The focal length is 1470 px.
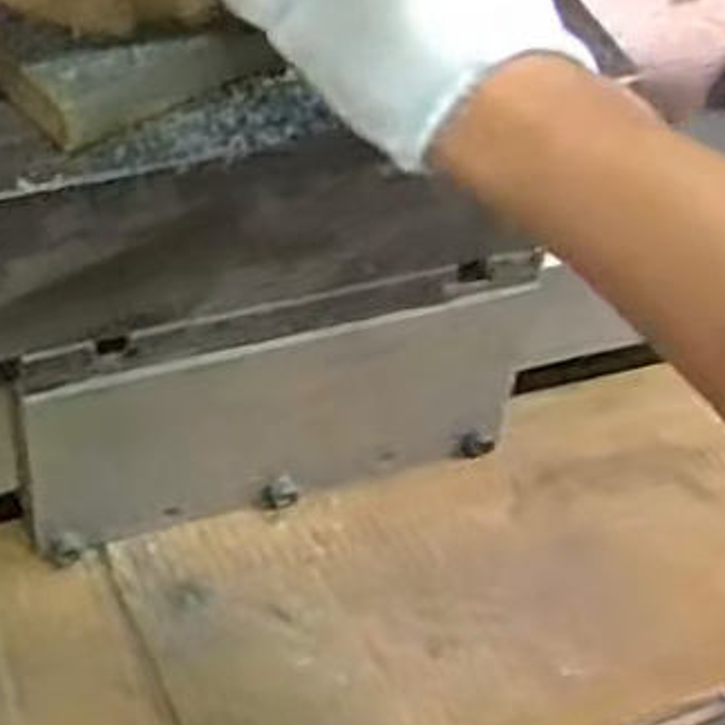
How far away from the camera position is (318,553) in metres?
0.61

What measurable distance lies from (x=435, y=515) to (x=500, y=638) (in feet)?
0.25

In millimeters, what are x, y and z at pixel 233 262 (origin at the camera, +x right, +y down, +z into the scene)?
(-46, -35, 521)

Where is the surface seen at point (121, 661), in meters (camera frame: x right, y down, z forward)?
(-0.093, 0.116, 0.564)

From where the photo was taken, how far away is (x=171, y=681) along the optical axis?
0.56 metres

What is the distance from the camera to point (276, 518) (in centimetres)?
62.6

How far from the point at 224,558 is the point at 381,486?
82 millimetres

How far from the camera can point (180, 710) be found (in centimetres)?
54.8

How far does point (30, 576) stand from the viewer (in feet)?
1.95

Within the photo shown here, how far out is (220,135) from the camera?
48.4 cm

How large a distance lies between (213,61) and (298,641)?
0.752ft

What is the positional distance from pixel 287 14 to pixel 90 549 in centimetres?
26.3

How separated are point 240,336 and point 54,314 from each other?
77 millimetres

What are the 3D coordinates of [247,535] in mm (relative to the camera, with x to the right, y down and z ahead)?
(-49, 73, 618)

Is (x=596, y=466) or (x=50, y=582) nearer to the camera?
(x=50, y=582)

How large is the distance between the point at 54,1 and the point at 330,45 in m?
0.10

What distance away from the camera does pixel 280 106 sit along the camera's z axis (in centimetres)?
49.6

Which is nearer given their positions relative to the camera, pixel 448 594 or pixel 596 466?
pixel 448 594

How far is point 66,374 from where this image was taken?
1.765ft

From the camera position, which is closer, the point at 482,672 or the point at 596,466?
the point at 482,672

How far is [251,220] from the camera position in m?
0.51
